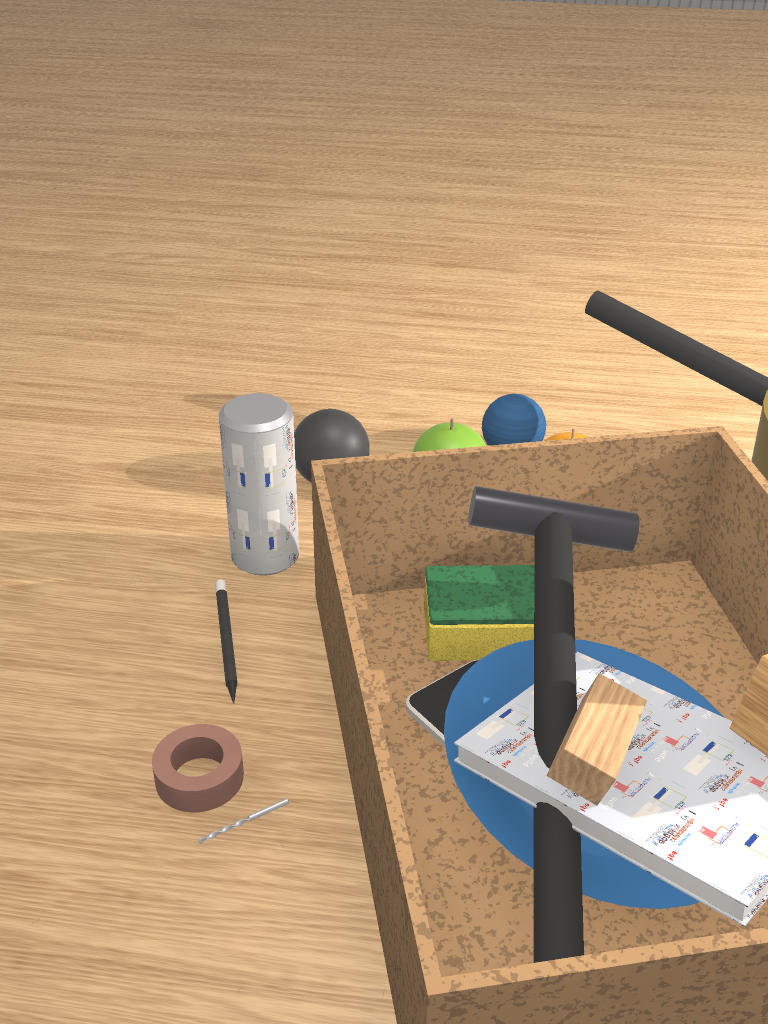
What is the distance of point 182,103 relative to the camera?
75.73 inches

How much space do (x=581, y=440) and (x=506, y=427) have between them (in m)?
0.173

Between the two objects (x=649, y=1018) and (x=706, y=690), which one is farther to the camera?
(x=706, y=690)

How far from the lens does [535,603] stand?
0.691 metres

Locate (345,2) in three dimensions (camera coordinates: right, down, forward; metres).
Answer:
(-0.092, -1.214, 2.649)

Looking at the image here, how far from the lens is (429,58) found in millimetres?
2203

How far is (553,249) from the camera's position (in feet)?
4.575

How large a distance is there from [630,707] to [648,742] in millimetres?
31

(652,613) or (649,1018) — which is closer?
(649,1018)

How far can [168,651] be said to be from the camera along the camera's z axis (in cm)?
78.1

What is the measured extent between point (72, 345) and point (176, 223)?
0.358 m

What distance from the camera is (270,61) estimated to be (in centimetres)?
217.2

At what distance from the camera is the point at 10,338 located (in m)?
1.179

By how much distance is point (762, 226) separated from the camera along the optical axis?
146.6 centimetres

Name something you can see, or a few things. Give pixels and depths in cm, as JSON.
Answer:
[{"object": "can", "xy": [260, 482], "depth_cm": 79.8}]

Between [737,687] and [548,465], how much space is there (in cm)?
19.9

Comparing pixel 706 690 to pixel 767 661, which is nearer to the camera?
pixel 767 661

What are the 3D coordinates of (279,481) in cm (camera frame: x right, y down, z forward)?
(-7.6, -2.2, 80.4)
